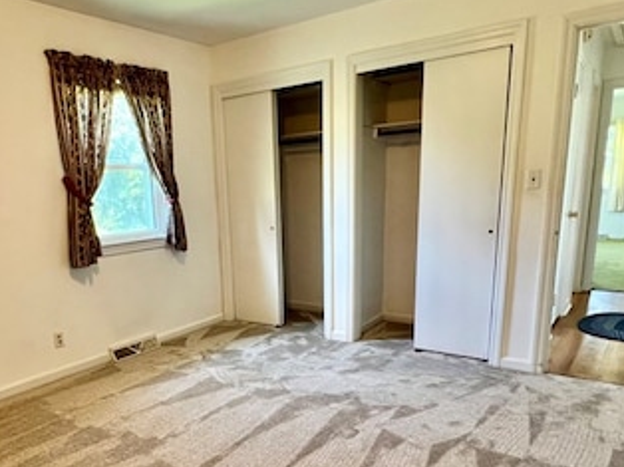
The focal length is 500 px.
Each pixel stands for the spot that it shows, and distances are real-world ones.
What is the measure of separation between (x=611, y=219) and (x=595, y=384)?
823 centimetres

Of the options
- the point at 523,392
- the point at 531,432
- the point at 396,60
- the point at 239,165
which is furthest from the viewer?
the point at 239,165

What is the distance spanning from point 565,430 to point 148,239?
302cm

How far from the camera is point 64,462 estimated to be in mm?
2148

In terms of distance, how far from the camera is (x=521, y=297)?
353 centimetres

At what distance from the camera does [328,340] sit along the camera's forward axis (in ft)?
13.6

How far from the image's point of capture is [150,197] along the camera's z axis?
407 centimetres

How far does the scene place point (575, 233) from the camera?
17.3ft

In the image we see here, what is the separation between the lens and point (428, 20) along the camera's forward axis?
12.1ft

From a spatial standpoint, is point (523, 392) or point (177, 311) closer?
point (523, 392)

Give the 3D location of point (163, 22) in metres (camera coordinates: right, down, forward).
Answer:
(-1.12, -1.49, 3.81)

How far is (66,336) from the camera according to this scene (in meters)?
3.27

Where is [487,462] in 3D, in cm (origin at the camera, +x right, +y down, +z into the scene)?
(78, 105, 231)

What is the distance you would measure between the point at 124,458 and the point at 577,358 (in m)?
3.13

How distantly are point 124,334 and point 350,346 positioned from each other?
5.88 ft

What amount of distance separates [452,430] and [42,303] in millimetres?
2637

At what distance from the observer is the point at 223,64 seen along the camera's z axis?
450 centimetres

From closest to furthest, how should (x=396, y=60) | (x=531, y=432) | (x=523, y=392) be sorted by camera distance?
(x=531, y=432) < (x=523, y=392) < (x=396, y=60)

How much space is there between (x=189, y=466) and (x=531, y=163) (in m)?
2.72

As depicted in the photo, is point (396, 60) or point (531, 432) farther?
point (396, 60)

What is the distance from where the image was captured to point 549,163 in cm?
343

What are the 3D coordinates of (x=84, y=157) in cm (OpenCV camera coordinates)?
(-157, -50, 334)

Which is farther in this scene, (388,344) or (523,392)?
(388,344)
